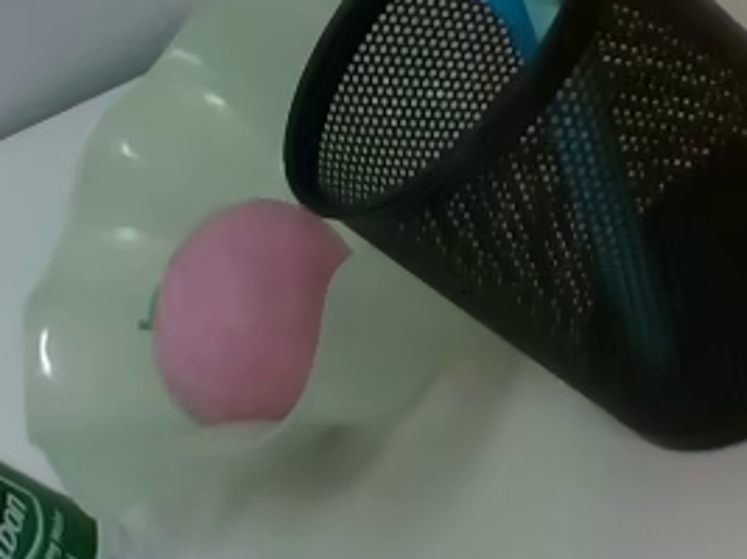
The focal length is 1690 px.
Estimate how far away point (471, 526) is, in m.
0.411
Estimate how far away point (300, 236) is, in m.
0.461
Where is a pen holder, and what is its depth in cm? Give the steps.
Location: (734, 230)
Endpoints: (465, 309), (742, 32)
Size in pixels = sqrt((742 - 465)^2 + (309 - 32)^2) = 392 px
Real size: about 7.5 cm
Distance from the camera = focal length * real size / size in pixels = 1690 * 7.5 / 392 = 32.3 cm
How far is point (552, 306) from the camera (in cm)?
33.5
